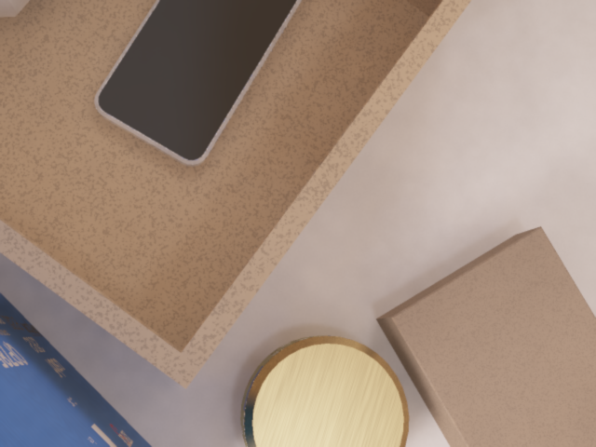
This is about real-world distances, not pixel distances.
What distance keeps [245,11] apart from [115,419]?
231 mm

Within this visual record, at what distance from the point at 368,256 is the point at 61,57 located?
20.2 centimetres

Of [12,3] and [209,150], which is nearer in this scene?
[12,3]

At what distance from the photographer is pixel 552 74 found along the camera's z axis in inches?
19.75

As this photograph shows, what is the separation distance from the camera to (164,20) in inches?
18.19

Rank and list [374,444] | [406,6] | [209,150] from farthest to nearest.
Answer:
[406,6] > [209,150] > [374,444]

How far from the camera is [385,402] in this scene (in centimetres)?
42.5

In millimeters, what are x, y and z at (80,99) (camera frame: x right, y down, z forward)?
(-119, -68, 458)

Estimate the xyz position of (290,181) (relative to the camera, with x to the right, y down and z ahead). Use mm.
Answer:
(-4, -24, 467)

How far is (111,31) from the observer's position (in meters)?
0.465

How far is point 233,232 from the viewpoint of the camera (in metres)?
0.459

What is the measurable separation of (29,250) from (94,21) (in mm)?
183

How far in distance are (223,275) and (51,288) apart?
0.454 ft

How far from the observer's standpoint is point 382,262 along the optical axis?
0.471 metres

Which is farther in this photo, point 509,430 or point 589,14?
point 589,14

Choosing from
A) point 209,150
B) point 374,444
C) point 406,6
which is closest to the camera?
point 374,444

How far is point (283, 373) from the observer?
1.379 feet

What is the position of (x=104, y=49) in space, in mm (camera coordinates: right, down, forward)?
(-107, -96, 463)

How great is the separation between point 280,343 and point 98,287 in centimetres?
10.3

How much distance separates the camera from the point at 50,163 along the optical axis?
0.451 metres

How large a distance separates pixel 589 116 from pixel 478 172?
0.080m

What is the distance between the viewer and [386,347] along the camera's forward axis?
46.5 centimetres
